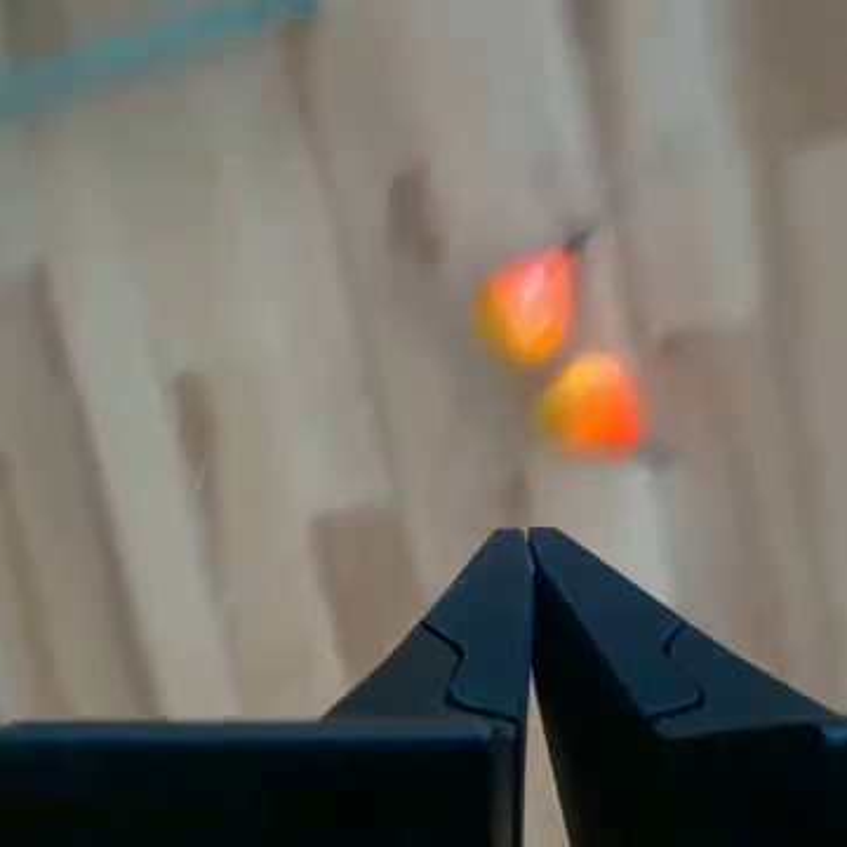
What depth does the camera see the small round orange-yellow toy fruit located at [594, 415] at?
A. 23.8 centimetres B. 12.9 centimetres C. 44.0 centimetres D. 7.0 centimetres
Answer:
A
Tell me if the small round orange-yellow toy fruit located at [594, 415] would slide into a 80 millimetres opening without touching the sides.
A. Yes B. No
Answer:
A
